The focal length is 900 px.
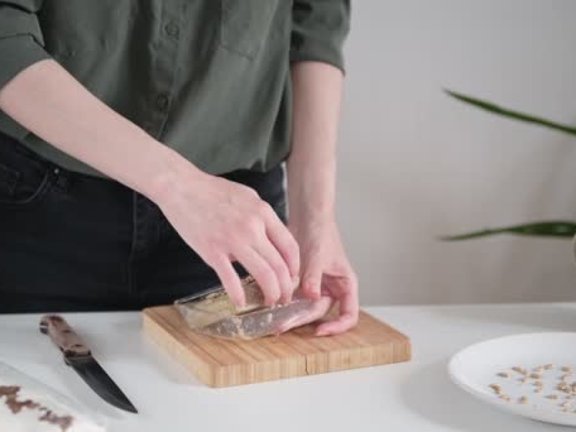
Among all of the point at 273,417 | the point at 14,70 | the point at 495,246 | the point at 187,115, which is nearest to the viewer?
the point at 273,417

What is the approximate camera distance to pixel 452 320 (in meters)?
1.12

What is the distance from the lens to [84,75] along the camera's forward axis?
3.75ft

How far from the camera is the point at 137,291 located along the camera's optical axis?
1.24m

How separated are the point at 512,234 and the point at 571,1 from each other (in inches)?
20.7

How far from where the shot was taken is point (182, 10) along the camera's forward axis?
3.79 feet

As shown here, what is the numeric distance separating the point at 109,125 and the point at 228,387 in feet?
0.98

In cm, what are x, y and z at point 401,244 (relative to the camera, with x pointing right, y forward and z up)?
(25, 202, -6)

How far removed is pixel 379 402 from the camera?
0.86 metres

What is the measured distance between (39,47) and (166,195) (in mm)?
245

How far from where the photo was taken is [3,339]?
1.01 m

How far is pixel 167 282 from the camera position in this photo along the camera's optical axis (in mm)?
1240

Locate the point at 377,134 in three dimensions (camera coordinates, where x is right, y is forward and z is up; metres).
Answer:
(0.19, 1.91, 0.17)

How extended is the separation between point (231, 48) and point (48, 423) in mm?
618

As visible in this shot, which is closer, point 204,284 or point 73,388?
point 73,388

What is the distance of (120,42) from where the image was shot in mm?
1140

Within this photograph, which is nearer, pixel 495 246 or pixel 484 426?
pixel 484 426

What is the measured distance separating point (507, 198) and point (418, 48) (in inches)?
16.0

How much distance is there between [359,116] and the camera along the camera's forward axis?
1890 millimetres

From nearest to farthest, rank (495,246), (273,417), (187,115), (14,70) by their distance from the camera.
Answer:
1. (273,417)
2. (14,70)
3. (187,115)
4. (495,246)

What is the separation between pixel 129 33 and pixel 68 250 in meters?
0.31

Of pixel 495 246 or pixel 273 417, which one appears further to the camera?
pixel 495 246

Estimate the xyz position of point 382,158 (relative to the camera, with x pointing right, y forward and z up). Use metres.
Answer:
(0.20, 1.94, 0.12)
